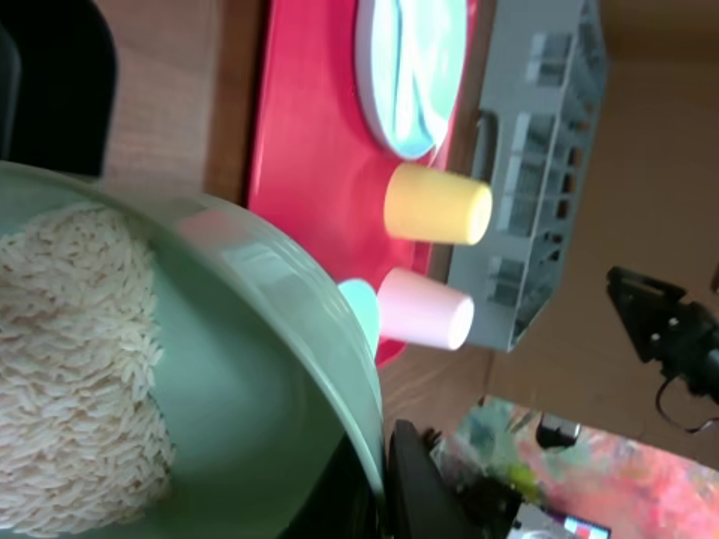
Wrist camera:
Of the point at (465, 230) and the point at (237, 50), the point at (465, 230) is higher.
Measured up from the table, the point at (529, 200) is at 9 centimeters.
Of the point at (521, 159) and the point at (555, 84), the point at (555, 84) is higher.
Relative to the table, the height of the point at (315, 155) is 0 centimeters.
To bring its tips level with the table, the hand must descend 17 centimeters.
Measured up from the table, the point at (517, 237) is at 8 centimeters.
